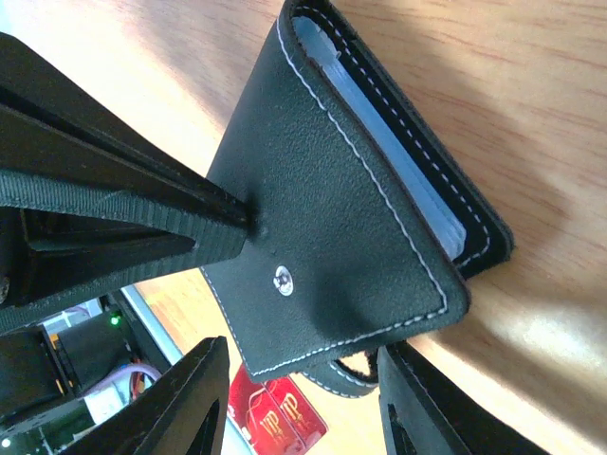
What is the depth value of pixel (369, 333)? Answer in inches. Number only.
3.2
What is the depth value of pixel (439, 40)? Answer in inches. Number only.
2.8
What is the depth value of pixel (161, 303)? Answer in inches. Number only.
11.8
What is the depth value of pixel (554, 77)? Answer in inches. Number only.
2.4
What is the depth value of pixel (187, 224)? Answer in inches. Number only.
4.0
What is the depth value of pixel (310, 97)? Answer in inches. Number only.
3.0
